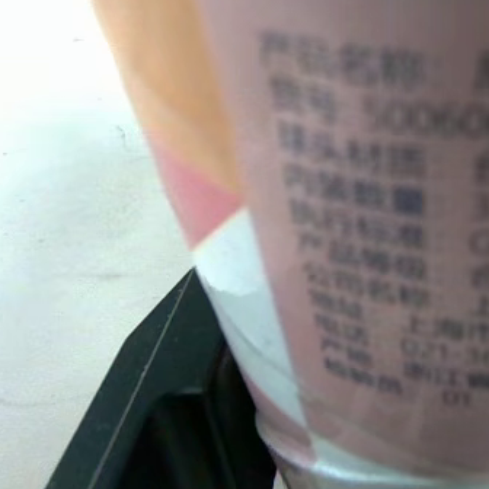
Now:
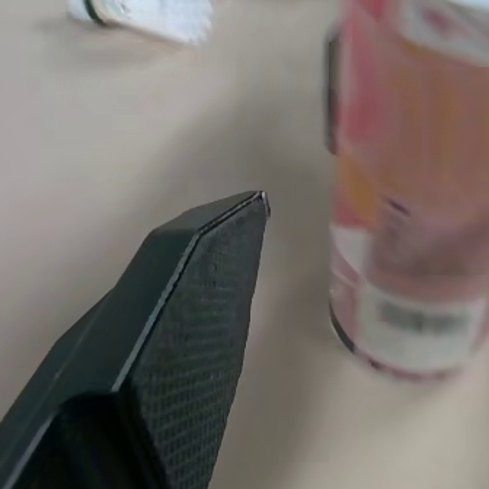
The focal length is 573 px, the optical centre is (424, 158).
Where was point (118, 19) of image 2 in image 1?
out of view
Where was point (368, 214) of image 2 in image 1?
moved
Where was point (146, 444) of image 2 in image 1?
on the gripper
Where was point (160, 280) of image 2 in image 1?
on the gripper
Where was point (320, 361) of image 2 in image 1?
out of view
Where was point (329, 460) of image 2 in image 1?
out of view
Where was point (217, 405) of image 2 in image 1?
on the gripper
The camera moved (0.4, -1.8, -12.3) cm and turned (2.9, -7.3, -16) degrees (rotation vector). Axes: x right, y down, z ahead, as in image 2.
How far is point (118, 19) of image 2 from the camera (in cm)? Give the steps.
In image 1: out of view, so can't triangulate
Depth ≈ 33.9 cm
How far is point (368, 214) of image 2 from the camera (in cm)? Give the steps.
In image 1: it moved, so can't triangulate
Depth ≈ 15.0 cm
